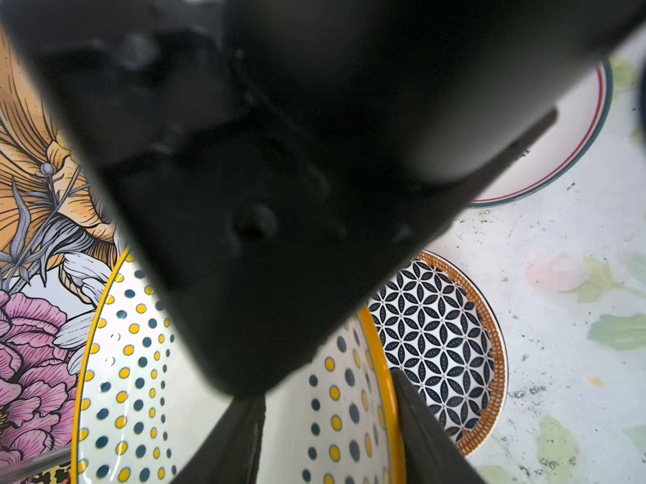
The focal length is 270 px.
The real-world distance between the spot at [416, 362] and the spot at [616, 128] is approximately 0.29 meters.
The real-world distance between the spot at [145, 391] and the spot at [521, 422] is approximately 0.32 meters.
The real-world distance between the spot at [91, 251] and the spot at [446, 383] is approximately 0.50 meters.
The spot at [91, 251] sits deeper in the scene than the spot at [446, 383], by 0.12 meters.
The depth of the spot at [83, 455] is 0.17 meters.
